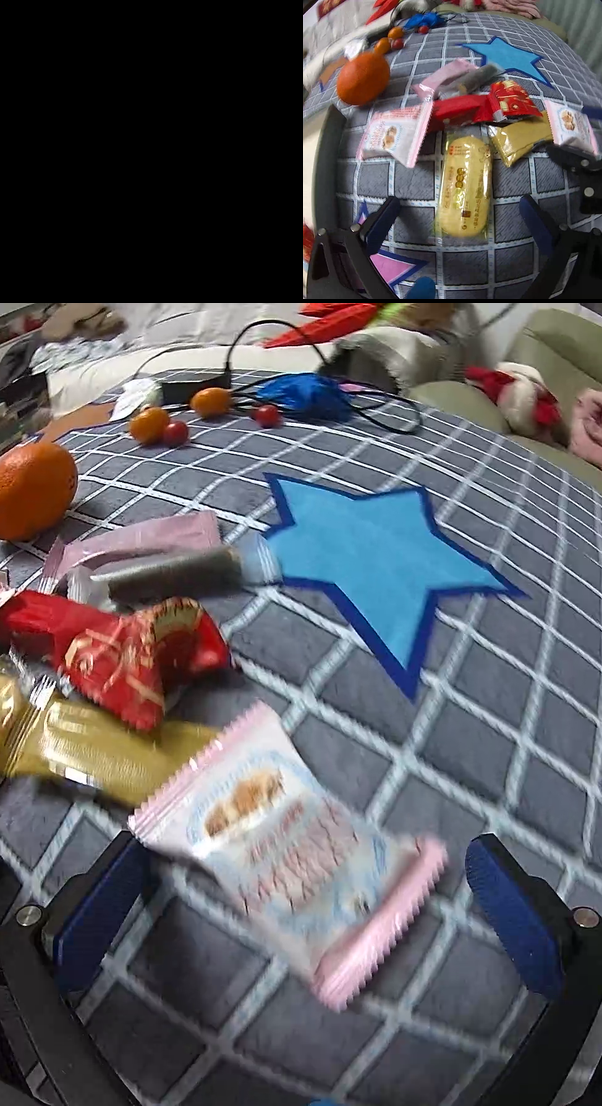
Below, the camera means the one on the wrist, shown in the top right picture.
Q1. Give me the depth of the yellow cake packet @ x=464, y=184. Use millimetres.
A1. 101 millimetres, roughly.

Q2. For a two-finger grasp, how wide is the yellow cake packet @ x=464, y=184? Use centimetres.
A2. Around 3.7 centimetres, I'd say.

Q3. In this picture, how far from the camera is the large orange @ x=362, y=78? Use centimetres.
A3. The large orange @ x=362, y=78 sits about 10.5 centimetres away.

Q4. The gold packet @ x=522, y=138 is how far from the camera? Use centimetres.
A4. 11.1 centimetres.

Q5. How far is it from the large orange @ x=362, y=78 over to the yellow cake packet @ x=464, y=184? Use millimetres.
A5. Somewhere around 146 millimetres.

